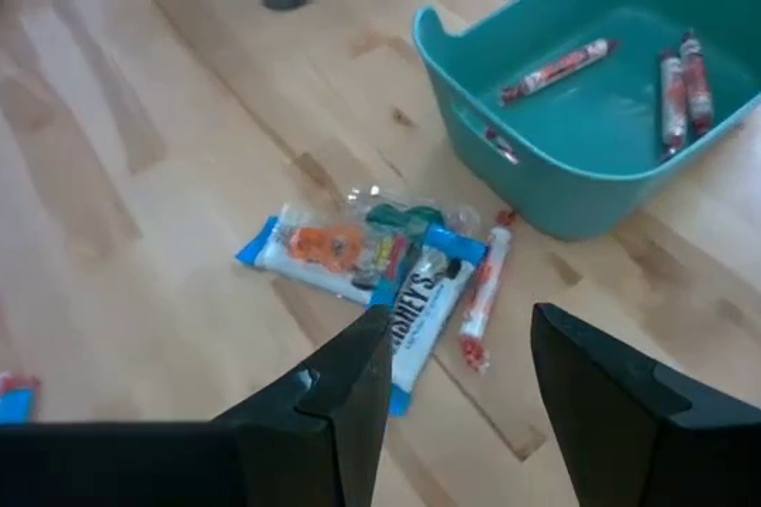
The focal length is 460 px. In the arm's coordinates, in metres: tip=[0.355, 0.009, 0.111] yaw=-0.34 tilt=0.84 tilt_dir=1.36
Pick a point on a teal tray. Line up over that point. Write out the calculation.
Teal tray: pixel (596, 134)
Where the gripper would land: (489, 405)
Offset right in the image ≈ 0.073 m
Offset up in the image ≈ 0.154 m
Image right, in the arm's axes = (cos(yaw), sin(yaw)) = (cos(-0.34), sin(-0.34)) = (0.943, -0.333)
Image up, in the arm's axes = (-sin(yaw), cos(yaw)) = (0.333, 0.943)
Move = offset right × image right + offset up × image up = 0.073 × (0.943, -0.333) + 0.154 × (0.333, 0.943) = (0.120, 0.121) m
Target = tip + move = (0.355, 0.009) + (0.120, 0.121) = (0.475, 0.130) m
Length of the move = √(0.120² + 0.121²) = 0.170 m
Lined up already (within 0.02 m)? 0.170 ≥ 0.02, so no
